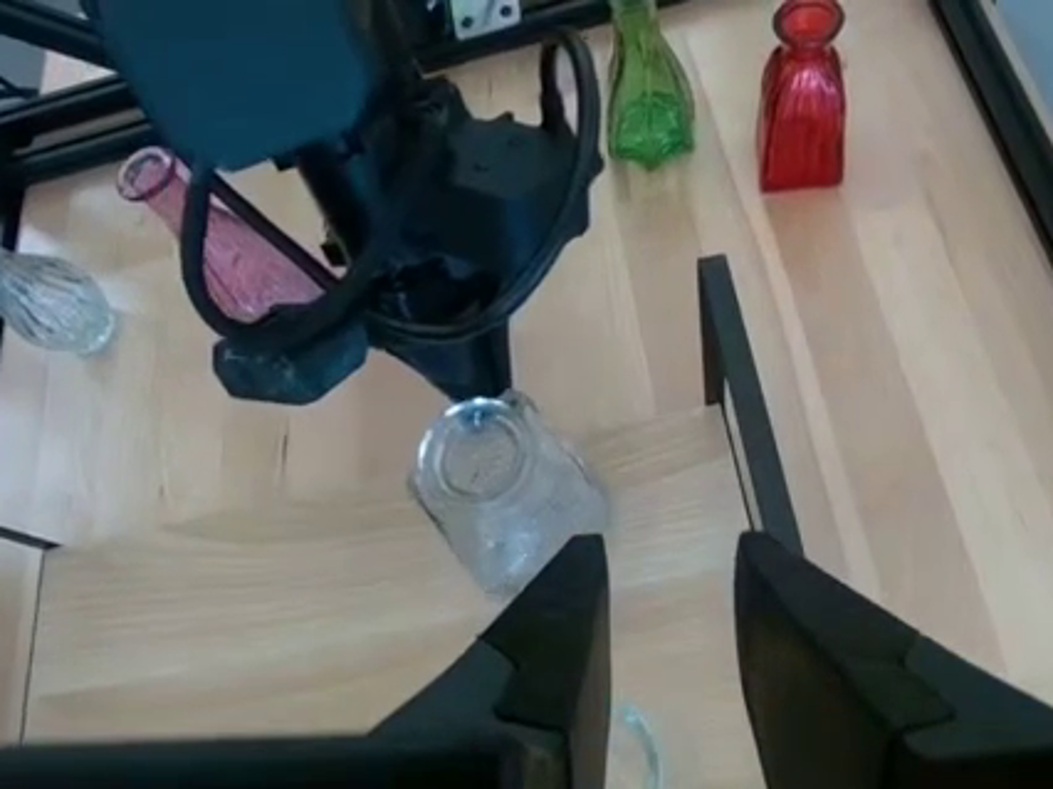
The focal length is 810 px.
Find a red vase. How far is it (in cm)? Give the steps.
Pixel: (807, 85)
Opposite edges: (762, 96), (844, 96)
Size in the image = 844 − 762 = 82 px
Actual size ≈ 4.7 cm
Depth = focal length × actual size ÷ size in the image = 810 × 4.7 ÷ 82 = 46.4 cm
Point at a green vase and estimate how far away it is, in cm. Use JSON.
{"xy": [651, 97], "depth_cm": 51.7}
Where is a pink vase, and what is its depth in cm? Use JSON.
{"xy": [147, 184], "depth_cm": 42.7}
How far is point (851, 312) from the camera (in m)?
0.477
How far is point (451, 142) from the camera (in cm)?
27.8
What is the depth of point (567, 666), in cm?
7.0
